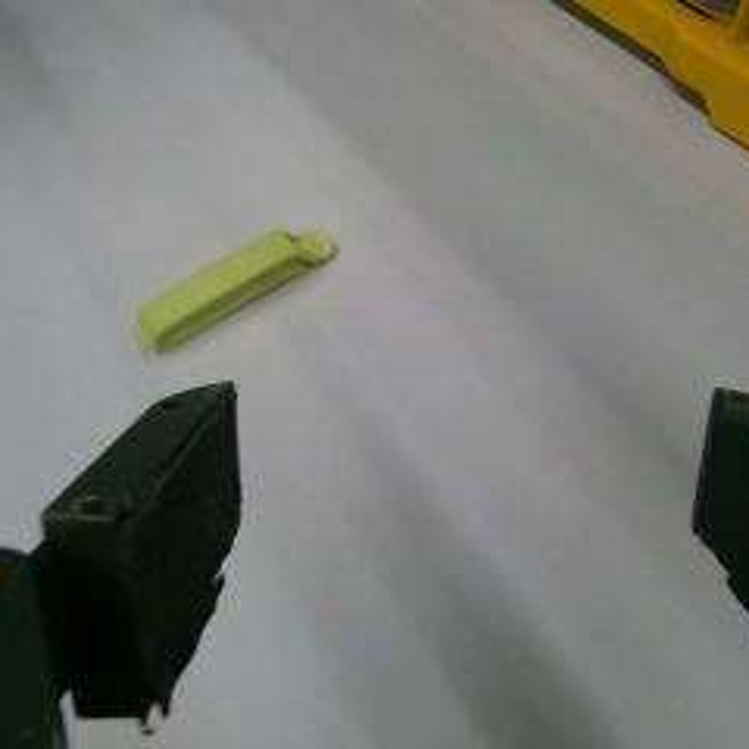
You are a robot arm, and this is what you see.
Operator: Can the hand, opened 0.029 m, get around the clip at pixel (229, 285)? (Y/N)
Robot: Y
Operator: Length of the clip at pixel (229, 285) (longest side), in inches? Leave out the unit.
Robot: 2.7
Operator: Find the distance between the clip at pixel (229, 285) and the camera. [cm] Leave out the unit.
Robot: 20.9
